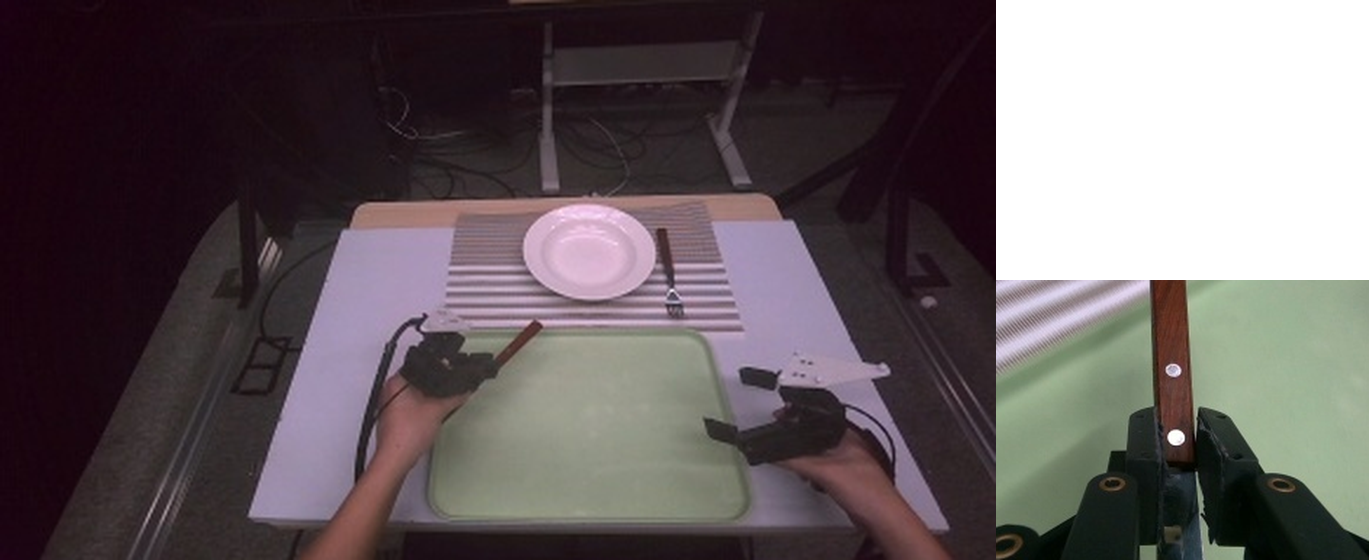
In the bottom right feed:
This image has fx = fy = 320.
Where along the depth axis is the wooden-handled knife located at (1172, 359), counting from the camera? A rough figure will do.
10 centimetres
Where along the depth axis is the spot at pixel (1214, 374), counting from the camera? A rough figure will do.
19 centimetres
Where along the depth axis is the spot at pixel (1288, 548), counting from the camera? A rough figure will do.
6 centimetres
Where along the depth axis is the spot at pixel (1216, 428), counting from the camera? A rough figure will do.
9 centimetres
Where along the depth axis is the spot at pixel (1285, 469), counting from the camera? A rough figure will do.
17 centimetres
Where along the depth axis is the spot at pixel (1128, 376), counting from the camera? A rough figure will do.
17 centimetres
